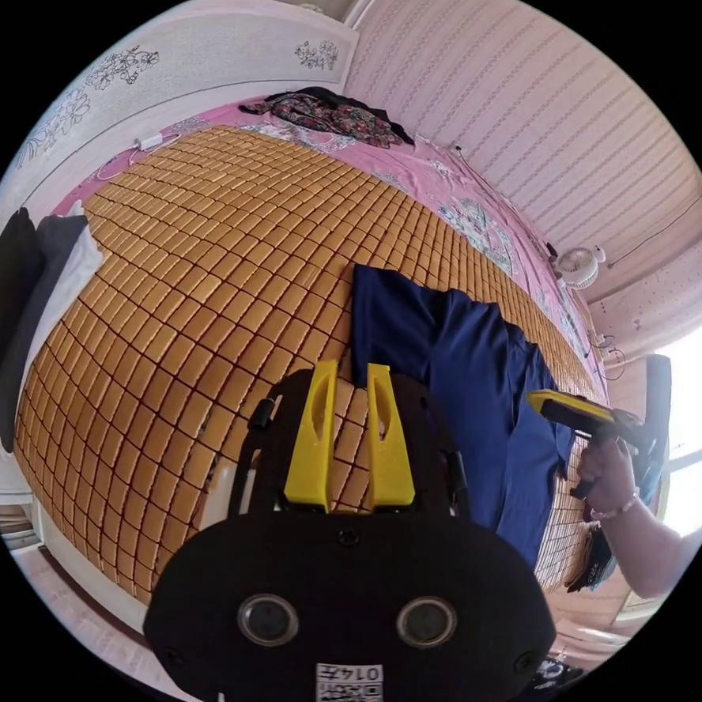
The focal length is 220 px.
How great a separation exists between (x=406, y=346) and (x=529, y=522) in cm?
38.5

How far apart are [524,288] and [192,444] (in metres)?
0.769

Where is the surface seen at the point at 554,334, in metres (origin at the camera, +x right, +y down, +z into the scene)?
(0.613, -0.060, 0.499)

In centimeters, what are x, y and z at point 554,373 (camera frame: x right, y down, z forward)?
(51.6, 5.0, 41.7)

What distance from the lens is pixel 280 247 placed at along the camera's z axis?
25.7 centimetres

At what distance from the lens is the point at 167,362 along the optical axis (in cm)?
16.8

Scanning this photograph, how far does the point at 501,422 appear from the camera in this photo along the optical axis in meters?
0.279

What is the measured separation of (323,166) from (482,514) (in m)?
0.661

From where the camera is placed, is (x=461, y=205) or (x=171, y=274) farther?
(x=461, y=205)

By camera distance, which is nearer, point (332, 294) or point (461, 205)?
point (332, 294)

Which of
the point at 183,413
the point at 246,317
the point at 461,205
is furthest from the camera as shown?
the point at 461,205

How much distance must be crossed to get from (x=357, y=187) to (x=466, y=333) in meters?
0.342

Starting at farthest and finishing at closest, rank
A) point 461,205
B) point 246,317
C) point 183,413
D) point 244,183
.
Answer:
point 461,205 > point 244,183 > point 246,317 > point 183,413

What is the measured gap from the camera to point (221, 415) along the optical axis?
0.171m

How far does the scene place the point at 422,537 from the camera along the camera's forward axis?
0.042 meters

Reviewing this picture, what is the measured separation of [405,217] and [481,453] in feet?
1.390

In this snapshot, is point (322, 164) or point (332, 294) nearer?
point (332, 294)

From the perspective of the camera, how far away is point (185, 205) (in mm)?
232

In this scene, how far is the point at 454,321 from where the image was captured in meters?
0.301

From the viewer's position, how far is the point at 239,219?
252 millimetres

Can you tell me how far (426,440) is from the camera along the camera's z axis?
7.5 centimetres

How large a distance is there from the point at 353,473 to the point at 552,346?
2.061ft

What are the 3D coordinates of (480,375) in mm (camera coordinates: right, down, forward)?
(190, 35, 293)
